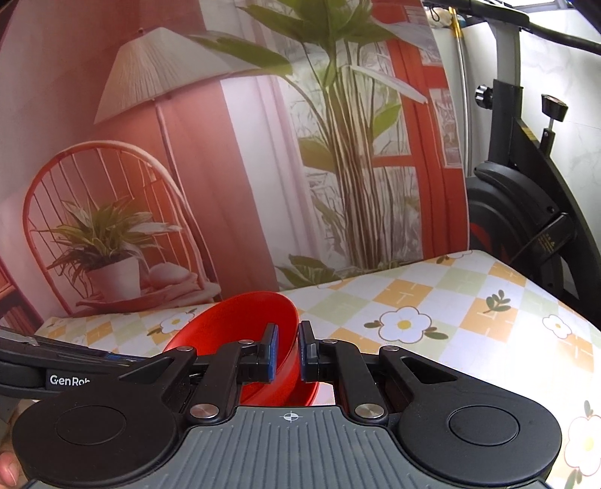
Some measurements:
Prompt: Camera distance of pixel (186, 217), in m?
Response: 0.468 m

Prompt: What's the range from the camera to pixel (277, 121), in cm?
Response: 40.7 cm

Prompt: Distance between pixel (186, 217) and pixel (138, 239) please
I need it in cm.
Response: 11.0 cm

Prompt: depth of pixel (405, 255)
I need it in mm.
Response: 505 mm

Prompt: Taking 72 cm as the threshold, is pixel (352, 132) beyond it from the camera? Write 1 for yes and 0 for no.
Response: 0

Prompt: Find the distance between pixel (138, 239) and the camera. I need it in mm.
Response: 478 mm

